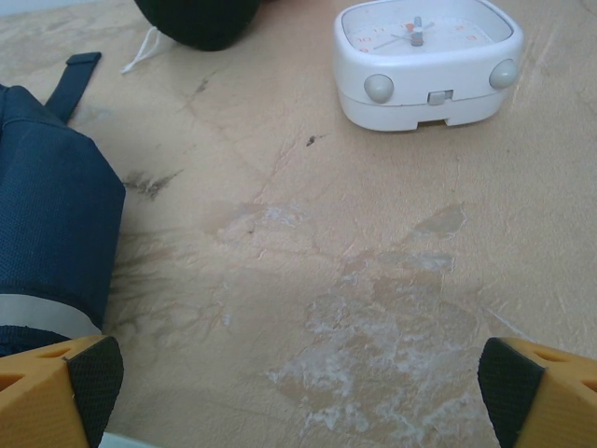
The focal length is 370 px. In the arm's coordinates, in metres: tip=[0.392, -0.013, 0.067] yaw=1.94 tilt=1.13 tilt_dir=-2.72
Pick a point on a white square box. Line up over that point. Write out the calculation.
White square box: at (424, 61)
Spot straight below the gripper: (318, 403)
Error right in the image ≈ 0.059 m
Error up in the image ≈ 0.136 m
Image right, in the arm's axes = (cos(yaw), sin(yaw)) = (cos(1.94), sin(1.94)) = (-0.361, 0.933)
Image up, in the arm's axes = (-sin(yaw), cos(yaw)) = (-0.933, -0.361)
Move = error right · image right + error up · image up = 0.059 · (-0.361, 0.933) + 0.136 · (-0.933, -0.361) = (-0.148, 0.006) m
Goal = tip + move = (0.392, -0.013) + (-0.148, 0.006) = (0.244, -0.007) m
Length of the move = √((-0.148)² + 0.006²) = 0.148 m
Lined up before moving (within 0.02 m)? 0.148 ≥ 0.02, so no
